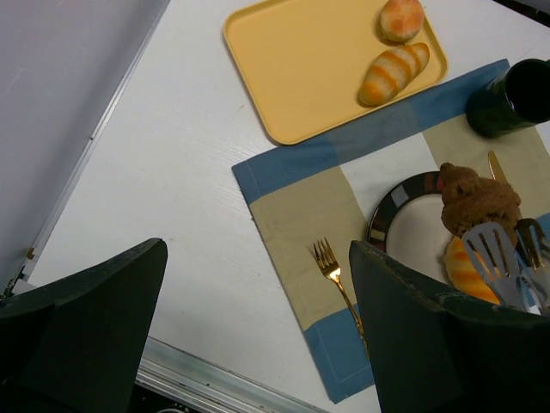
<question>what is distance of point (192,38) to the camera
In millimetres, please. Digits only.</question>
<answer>506</answer>
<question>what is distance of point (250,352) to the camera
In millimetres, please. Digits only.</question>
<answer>475</answer>
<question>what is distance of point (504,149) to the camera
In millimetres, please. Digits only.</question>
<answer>527</answer>
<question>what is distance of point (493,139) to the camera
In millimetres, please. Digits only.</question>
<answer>527</answer>
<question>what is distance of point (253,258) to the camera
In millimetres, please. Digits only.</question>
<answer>485</answer>
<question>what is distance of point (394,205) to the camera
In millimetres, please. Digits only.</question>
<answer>488</answer>
